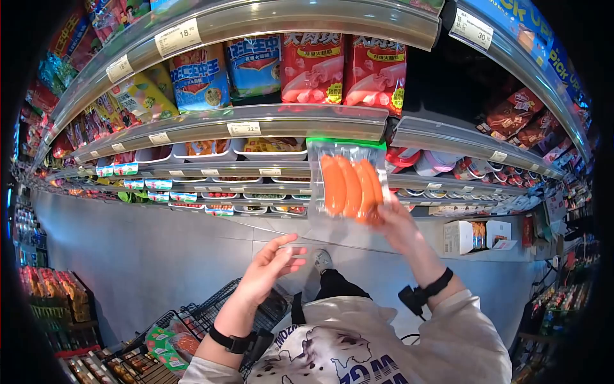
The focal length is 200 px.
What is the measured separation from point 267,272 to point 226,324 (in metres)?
0.118

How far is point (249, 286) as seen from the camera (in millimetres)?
276

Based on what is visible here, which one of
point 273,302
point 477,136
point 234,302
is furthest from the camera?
point 273,302

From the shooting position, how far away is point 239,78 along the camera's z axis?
0.301 meters

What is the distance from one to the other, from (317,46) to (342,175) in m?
0.227

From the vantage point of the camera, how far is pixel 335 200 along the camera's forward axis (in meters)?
0.341

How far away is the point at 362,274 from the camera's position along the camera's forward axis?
1135 millimetres

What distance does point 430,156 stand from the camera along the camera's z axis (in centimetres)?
53.8

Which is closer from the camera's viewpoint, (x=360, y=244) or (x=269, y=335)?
(x=269, y=335)

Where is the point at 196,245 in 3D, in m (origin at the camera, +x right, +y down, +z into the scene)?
(-0.994, 0.450, 1.508)

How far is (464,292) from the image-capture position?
248mm

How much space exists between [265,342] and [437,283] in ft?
1.111

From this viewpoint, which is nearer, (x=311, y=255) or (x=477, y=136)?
(x=477, y=136)

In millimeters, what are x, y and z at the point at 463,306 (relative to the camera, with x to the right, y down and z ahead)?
(277, 199, 226)

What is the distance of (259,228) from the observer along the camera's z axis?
1414 mm

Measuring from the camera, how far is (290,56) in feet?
0.790

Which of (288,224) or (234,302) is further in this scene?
(288,224)

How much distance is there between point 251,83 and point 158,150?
0.529 meters

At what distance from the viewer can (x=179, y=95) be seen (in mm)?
291

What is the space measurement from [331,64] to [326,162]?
0.185 m

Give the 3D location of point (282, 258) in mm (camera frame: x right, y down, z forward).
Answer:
(-41, 101, 300)

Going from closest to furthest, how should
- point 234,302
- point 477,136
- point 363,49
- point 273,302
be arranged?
point 363,49 < point 234,302 < point 477,136 < point 273,302

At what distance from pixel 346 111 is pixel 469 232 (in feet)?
5.184
